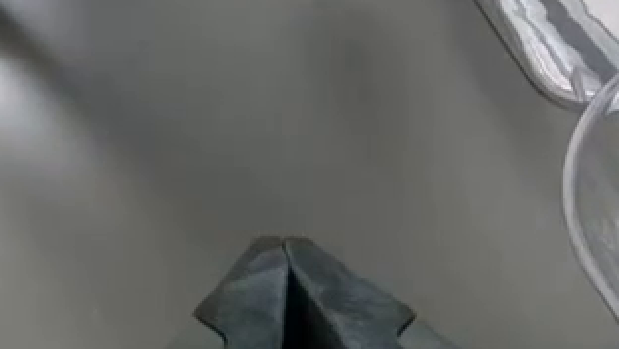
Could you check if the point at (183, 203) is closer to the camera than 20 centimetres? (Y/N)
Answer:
N.
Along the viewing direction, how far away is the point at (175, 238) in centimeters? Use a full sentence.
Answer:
The depth of the point at (175, 238) is 28.3 centimetres.
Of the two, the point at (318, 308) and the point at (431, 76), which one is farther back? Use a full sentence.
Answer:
Between the point at (318, 308) and the point at (431, 76), the one lying at greater depth is the point at (431, 76).
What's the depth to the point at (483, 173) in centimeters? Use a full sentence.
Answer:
From the lens, the point at (483, 173) is about 23.7 centimetres away.
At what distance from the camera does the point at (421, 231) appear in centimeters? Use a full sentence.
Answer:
Looking through the camera, the point at (421, 231) is about 23.7 centimetres away.
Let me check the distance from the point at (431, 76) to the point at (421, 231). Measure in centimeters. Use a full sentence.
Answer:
The estimated distance from the point at (421, 231) to the point at (431, 76) is 6.4 centimetres.
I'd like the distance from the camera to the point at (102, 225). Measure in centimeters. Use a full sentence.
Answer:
Measured from the camera, the point at (102, 225) is 30.6 centimetres away.
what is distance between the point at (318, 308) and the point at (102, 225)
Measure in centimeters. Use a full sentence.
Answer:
The vector from the point at (318, 308) to the point at (102, 225) has a length of 24.8 centimetres.
